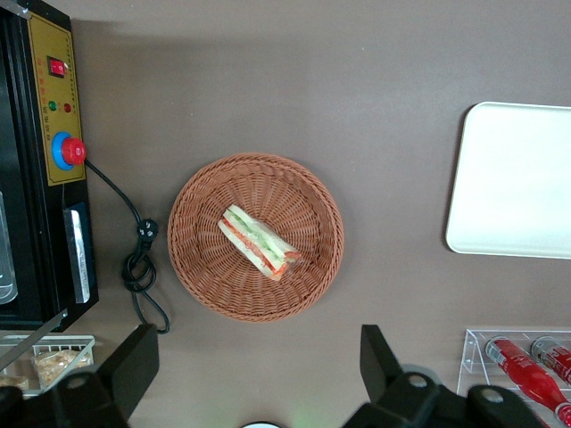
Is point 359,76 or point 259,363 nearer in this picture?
point 359,76

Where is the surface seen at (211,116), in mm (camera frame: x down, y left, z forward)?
(-173, 130, 583)

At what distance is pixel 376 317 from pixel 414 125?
0.363 m

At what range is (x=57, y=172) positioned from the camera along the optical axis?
510mm

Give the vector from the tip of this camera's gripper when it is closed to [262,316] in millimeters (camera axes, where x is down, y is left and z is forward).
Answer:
(120, 32, 445)

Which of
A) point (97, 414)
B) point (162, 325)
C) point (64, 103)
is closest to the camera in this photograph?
point (97, 414)

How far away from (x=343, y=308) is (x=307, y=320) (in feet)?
0.240

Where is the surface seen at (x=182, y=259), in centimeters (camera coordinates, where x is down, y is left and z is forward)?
(6.9, 18.0, 59.0)

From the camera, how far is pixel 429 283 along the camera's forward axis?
2.143ft

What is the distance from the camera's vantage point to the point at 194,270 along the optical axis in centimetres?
60.8

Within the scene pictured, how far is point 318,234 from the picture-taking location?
0.611 meters

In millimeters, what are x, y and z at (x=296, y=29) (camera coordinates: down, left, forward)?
(-304, -14, 553)

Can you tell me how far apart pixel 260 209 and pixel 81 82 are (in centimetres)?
36.2

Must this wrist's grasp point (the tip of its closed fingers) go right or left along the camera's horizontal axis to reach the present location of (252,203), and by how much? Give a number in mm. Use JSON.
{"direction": "left", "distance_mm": 48}

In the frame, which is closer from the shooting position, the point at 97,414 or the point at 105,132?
the point at 97,414

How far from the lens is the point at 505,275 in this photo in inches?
25.55

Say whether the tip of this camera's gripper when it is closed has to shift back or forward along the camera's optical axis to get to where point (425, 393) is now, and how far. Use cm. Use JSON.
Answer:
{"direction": "back", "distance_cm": 6.6}

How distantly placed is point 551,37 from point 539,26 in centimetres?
2.8

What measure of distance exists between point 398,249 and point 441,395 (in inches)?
21.99

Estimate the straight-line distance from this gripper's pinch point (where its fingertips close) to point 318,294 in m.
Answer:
0.446

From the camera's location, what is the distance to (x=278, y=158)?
1.776ft

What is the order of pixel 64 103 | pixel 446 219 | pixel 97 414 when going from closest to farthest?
pixel 97 414 → pixel 64 103 → pixel 446 219

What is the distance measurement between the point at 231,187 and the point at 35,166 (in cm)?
28.0

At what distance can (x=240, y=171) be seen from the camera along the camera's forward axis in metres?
0.574

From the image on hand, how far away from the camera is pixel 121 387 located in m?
0.115

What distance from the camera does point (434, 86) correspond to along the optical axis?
1.878ft

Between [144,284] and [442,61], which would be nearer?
[442,61]
